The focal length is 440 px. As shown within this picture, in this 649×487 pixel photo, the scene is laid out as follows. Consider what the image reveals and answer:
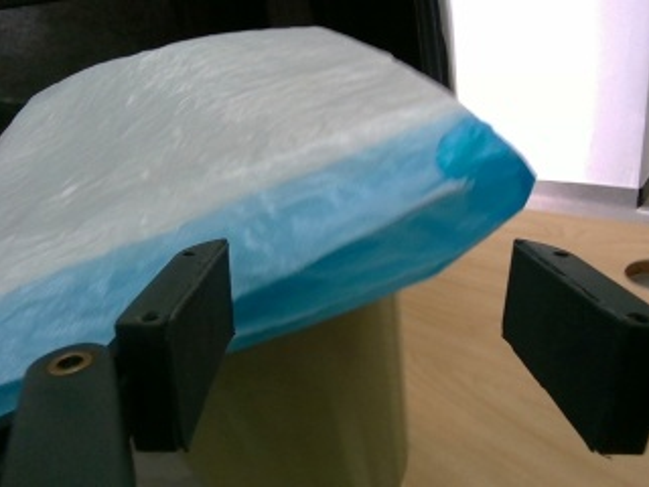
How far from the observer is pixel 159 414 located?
75 millimetres

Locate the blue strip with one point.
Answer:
[327,244]

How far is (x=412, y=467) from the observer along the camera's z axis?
26.7 cm

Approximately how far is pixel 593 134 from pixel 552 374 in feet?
5.914

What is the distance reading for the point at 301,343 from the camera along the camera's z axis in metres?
0.175

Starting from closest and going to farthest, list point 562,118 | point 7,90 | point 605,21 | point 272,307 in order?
point 272,307
point 7,90
point 605,21
point 562,118

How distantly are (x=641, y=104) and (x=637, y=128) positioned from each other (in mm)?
83

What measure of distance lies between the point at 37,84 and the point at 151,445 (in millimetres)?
1272

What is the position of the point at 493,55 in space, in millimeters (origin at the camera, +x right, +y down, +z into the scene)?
(644, -714, 1660)

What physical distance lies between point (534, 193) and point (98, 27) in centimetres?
165.4

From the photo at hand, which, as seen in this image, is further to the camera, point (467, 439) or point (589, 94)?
point (589, 94)

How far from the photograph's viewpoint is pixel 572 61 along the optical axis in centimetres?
150.5

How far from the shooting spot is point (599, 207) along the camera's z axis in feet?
5.426

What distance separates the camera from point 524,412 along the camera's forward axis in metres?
0.282

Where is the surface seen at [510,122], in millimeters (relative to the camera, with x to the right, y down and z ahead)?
(742, -483, 1748)

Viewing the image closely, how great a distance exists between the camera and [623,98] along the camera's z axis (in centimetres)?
146.4

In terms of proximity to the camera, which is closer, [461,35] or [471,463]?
[471,463]

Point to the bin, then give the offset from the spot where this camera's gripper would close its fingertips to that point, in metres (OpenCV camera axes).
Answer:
[327,396], offset (-0.009, 0.059, 0.077)

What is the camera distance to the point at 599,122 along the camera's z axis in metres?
1.545
